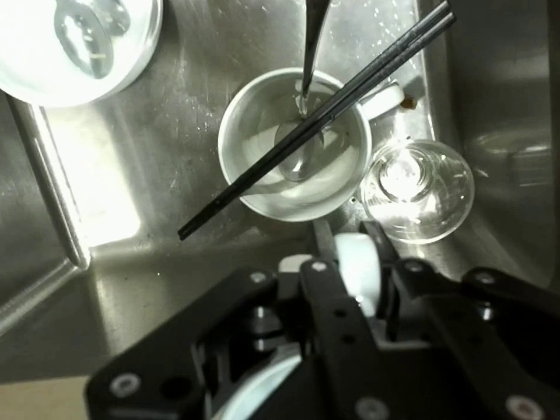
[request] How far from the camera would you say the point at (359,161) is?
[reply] 12.3 inches.
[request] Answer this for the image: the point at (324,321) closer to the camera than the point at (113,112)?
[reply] Yes.
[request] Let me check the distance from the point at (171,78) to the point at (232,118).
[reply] 4.5 inches.
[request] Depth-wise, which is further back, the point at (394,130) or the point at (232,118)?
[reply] The point at (394,130).
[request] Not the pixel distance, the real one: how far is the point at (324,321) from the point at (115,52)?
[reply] 12.8 inches.
